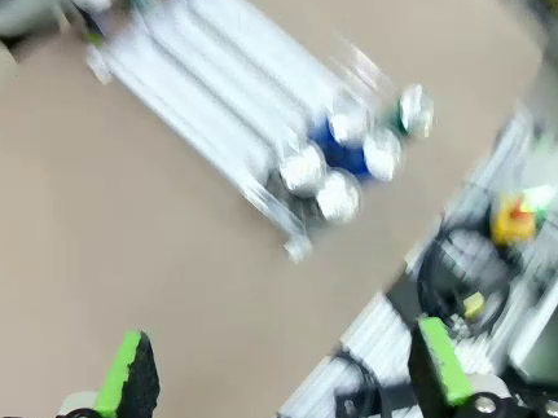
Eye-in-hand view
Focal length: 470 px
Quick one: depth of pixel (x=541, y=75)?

around 79.8 inches

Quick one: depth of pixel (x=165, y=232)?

around 22.3 inches

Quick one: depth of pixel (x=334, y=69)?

around 26.4 inches

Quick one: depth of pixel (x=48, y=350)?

around 19.9 inches

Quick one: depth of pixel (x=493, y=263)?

around 33.2 inches

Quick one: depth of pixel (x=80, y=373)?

around 20.1 inches

